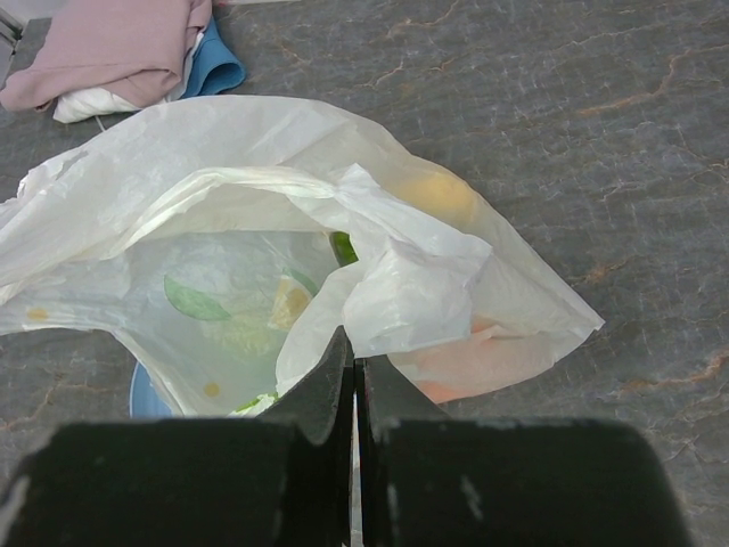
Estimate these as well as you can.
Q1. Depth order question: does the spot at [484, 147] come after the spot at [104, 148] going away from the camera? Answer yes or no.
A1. yes

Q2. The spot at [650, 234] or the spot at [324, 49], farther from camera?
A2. the spot at [324, 49]

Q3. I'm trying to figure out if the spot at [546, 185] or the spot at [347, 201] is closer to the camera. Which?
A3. the spot at [347, 201]

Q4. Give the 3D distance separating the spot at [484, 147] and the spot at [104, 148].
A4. about 34.7 centimeters

